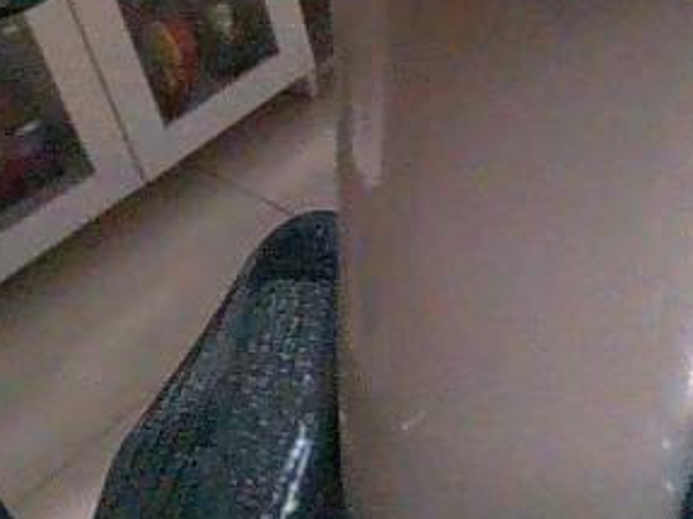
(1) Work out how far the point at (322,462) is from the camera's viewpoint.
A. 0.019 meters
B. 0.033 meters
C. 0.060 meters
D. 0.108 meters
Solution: C
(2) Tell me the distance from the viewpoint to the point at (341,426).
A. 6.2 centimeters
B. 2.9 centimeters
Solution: A
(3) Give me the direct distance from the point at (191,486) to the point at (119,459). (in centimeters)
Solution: 1.3 centimeters.
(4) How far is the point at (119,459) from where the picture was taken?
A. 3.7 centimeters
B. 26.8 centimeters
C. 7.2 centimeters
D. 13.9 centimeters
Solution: C
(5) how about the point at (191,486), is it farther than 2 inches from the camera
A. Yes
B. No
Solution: A
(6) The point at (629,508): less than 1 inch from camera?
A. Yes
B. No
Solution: B
